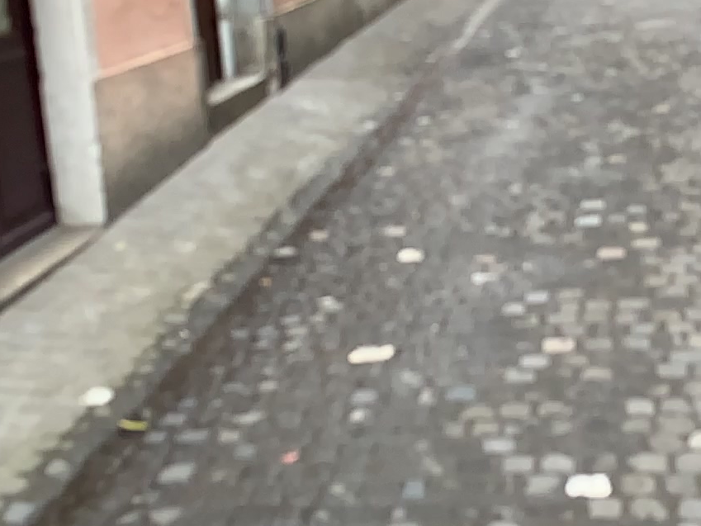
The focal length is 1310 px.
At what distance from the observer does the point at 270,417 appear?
352 cm

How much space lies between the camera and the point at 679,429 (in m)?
3.19

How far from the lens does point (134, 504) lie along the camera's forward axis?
10.3 ft

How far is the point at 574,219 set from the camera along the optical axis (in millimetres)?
4903

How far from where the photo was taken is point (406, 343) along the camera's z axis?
154 inches

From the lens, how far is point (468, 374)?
144 inches

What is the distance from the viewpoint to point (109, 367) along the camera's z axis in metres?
3.94
